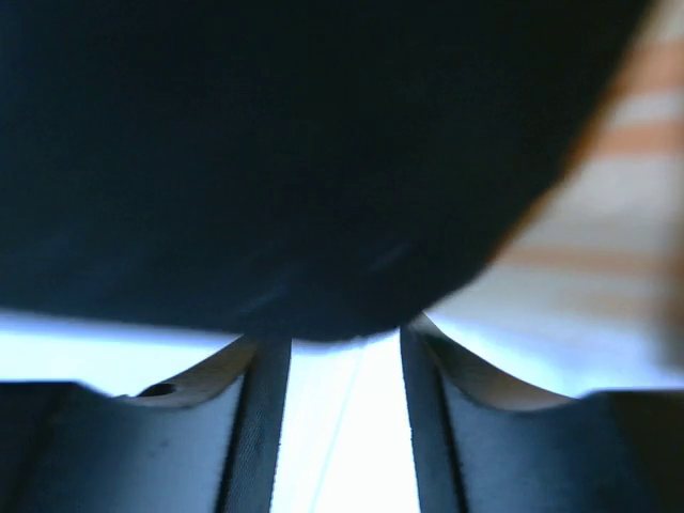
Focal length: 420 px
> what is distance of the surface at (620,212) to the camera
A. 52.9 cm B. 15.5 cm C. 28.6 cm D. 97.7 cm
B. 15.5 cm
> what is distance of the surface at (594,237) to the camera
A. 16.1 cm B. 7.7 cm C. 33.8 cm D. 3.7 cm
A. 16.1 cm
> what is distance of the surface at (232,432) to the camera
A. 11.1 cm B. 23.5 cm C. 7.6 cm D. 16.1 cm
C. 7.6 cm
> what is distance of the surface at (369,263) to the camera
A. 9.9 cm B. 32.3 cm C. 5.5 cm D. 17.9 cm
D. 17.9 cm
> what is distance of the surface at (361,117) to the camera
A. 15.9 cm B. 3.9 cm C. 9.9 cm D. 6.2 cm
A. 15.9 cm
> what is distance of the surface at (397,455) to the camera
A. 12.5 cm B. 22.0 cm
B. 22.0 cm
